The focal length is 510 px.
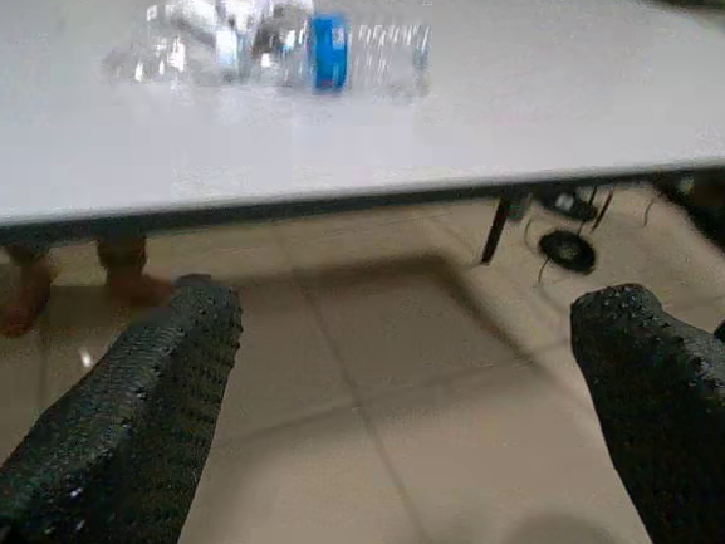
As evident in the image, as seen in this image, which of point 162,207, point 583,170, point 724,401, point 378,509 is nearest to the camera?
point 724,401

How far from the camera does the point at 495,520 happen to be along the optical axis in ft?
2.725

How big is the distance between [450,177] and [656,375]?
0.243 meters

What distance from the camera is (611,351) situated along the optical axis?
8.7 cm

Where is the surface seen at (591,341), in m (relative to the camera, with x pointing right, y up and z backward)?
(0.042, -0.013, -0.094)

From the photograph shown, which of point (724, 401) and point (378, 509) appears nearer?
point (724, 401)

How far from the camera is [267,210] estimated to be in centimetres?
27.5

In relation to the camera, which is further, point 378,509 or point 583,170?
point 378,509

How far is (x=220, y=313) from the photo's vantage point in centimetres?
8.9

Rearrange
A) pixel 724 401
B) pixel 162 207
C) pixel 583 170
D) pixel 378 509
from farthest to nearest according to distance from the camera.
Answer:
1. pixel 378 509
2. pixel 583 170
3. pixel 162 207
4. pixel 724 401

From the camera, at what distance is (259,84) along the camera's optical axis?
38.5cm

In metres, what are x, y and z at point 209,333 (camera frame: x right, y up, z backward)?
(-0.025, -0.010, -0.084)

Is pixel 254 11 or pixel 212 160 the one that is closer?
pixel 212 160

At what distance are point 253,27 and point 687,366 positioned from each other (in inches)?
16.69

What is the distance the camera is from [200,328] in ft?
0.262

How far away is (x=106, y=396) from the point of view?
6.2 centimetres

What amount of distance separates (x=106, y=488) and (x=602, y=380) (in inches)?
3.07

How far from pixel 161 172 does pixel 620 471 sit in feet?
0.860

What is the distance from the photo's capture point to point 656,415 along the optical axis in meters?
0.074

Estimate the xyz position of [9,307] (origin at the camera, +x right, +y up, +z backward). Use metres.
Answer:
(-0.677, -0.067, -0.991)

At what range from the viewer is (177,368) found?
0.233 feet

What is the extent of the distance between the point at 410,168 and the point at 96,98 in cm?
21.4

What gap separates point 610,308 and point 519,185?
0.248m
